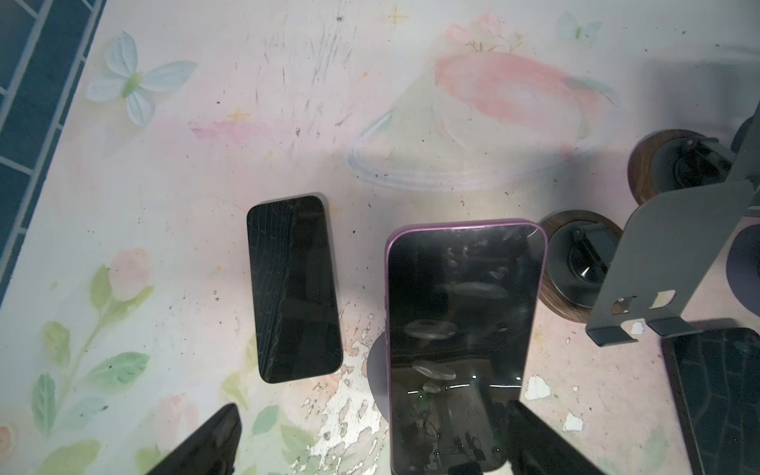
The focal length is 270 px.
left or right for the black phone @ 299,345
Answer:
left
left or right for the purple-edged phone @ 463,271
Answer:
right
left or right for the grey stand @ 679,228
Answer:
right
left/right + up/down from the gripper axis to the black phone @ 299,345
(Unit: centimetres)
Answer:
5.8 centimetres to the left and 7.4 centimetres down
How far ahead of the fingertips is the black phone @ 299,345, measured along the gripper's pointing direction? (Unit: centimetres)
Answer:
11.2 centimetres
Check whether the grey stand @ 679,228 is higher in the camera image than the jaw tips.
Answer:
yep
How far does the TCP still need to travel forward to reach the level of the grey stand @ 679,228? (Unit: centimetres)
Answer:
8.4 centimetres
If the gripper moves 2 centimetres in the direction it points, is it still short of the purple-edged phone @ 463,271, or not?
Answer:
yep
